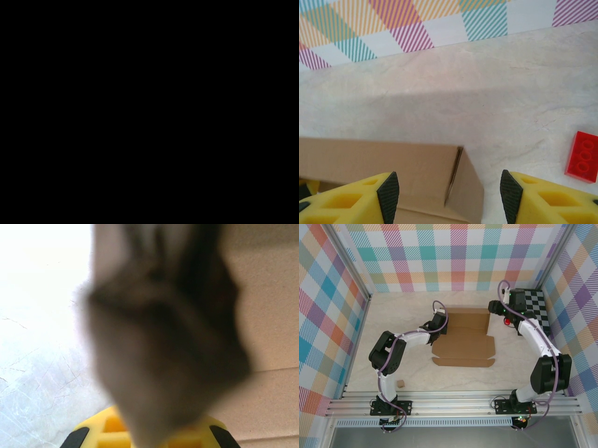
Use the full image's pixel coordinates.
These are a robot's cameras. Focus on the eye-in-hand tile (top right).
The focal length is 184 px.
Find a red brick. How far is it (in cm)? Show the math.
Location: (581, 156)
Opposite edges: (579, 179), (590, 134)
Apparent span = sqrt((590 - 579)**2 + (179 - 134)**2) = 46 px
True span ~ 6.5 cm
Distance = focal length * true span / apparent span = 184 * 6.5 / 46 = 26.0 cm
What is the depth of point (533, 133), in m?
0.302
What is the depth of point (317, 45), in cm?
49.0
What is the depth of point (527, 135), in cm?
30.3
